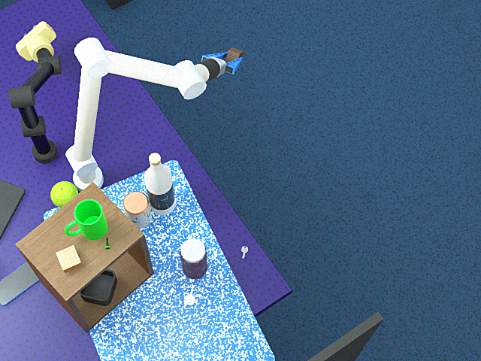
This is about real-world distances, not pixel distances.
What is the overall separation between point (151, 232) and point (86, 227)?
0.43 m

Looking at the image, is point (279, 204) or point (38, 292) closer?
point (38, 292)

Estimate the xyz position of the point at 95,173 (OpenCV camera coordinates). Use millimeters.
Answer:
(-432, -21, 2325)

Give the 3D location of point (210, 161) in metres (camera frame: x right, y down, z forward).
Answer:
(-0.130, -0.084, 3.418)

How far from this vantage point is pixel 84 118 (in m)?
2.02

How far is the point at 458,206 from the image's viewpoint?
3349mm

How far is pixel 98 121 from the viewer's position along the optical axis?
8.017 ft

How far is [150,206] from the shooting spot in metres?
2.29

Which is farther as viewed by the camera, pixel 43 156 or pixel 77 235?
pixel 43 156

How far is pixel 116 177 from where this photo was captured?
7.751 ft

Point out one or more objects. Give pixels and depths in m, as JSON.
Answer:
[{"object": "cube", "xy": [234, 54], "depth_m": 2.177}, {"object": "tray", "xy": [101, 289], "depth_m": 2.190}]

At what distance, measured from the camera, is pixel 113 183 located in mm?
2354

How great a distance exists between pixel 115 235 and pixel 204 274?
14.25 inches

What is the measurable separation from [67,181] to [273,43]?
1.68 metres

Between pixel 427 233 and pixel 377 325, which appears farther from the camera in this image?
pixel 427 233

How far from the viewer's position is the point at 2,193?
231.8 cm

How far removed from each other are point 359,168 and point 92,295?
5.232 feet

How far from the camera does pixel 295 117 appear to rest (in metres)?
3.52
